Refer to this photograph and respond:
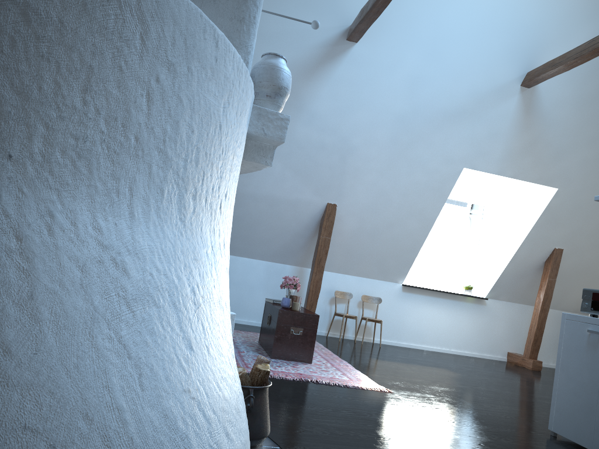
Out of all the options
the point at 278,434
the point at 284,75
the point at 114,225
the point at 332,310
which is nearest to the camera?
the point at 114,225

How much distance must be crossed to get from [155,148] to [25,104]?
0.35 m

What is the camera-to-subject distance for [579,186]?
23.3ft

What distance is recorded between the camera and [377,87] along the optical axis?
240 inches

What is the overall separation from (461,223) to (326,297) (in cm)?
760

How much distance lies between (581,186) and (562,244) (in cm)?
103

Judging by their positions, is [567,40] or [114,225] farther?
[567,40]

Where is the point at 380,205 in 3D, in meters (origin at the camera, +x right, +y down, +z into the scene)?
(1.11, -0.26, 7.12)

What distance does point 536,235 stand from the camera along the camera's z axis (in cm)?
761

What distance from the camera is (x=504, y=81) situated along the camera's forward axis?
6130 mm

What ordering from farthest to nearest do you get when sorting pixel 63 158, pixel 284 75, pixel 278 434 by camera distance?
pixel 278 434, pixel 284 75, pixel 63 158

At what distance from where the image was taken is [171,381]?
113cm

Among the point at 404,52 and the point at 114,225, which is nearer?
the point at 114,225

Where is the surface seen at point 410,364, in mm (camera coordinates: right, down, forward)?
(1345, 1700, 6293)

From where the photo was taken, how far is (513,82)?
6.14 meters

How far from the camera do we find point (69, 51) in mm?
1119

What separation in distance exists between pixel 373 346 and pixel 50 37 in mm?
6839

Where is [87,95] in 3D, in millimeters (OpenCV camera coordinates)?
(-475, -289, 1162)

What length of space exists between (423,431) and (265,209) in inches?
164

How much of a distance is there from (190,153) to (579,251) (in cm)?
784

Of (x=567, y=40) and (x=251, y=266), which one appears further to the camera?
(x=251, y=266)

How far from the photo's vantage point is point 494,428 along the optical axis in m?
3.82

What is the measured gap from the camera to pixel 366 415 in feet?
11.7
